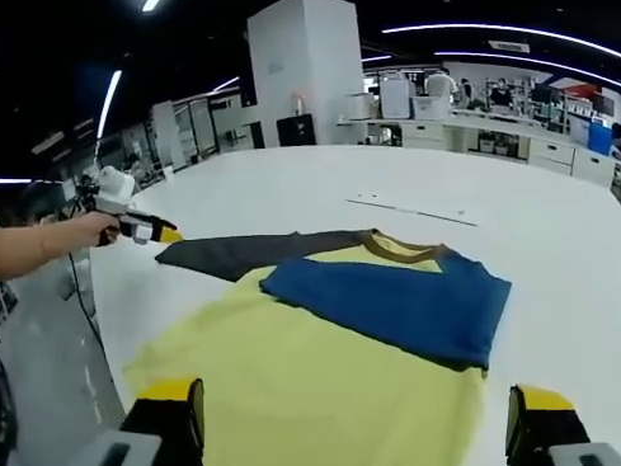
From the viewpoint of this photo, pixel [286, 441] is 6.8 inches away.
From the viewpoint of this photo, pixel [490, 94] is 166.0 inches away.
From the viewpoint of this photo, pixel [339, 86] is 111.9 inches away.
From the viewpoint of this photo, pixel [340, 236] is 17.7 inches away.
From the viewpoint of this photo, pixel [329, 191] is 27.0 inches away.
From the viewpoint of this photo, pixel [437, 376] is 7.7 inches away.
